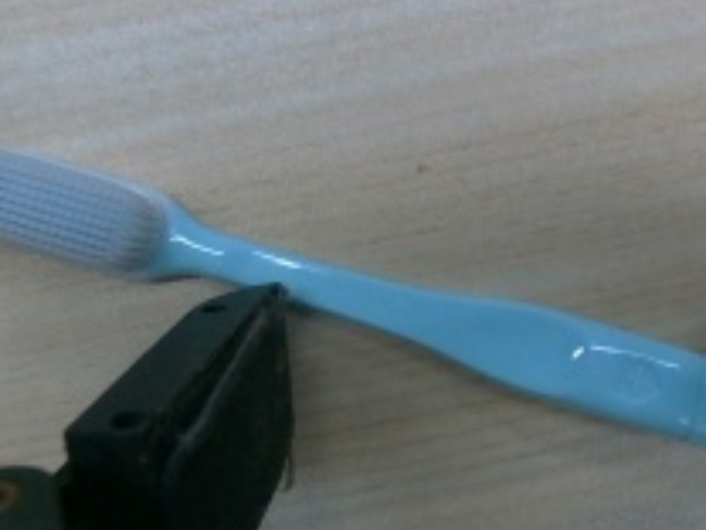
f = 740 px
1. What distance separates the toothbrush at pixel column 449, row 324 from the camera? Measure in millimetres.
103 mm.
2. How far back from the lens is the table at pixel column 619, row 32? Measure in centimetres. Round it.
10 cm.
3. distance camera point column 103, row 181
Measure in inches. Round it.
4 in.
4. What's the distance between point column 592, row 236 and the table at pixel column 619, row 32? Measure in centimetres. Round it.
3 cm.
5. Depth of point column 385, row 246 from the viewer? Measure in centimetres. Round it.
11 cm.
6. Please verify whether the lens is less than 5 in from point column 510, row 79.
Yes.
